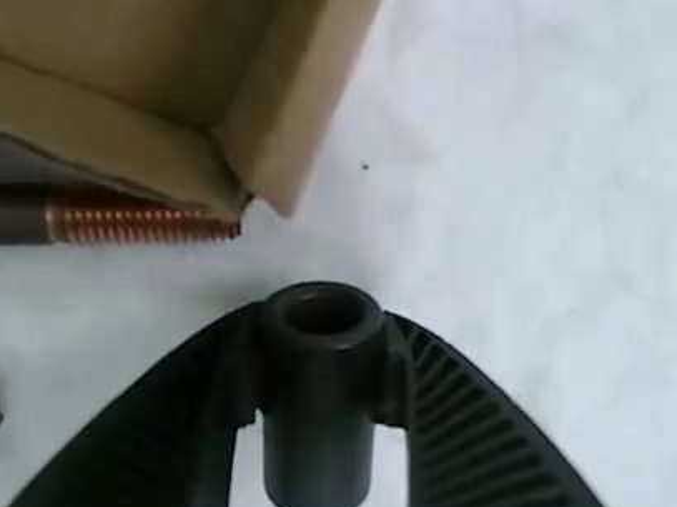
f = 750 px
The camera's distance to the sleeve at [318, 421] comes out to 118 mm.
In terms of distance to the camera, between the spot at pixel [306, 270] and the spot at pixel [543, 484] the larger belongs to the spot at pixel [306, 270].
In this image, the depth of the spot at pixel [396, 374] is roughly 117 mm.
